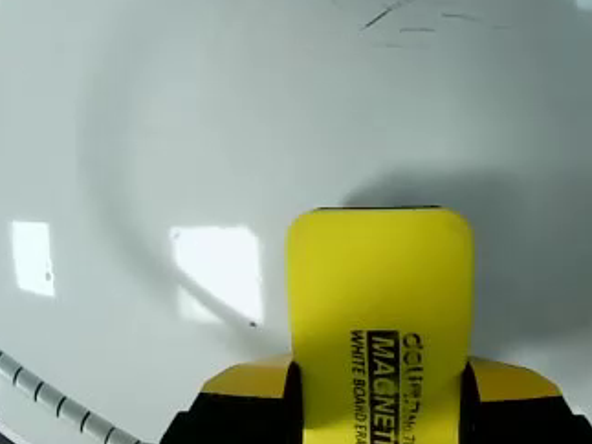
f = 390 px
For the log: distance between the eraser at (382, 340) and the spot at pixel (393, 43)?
105mm
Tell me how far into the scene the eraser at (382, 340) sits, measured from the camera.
94mm
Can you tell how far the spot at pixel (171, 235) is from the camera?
159mm
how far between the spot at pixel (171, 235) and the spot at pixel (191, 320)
37mm
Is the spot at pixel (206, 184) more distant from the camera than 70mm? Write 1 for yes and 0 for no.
1
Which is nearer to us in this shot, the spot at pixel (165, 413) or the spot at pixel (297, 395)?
the spot at pixel (297, 395)
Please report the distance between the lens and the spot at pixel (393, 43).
130mm
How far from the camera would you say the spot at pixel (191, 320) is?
161mm
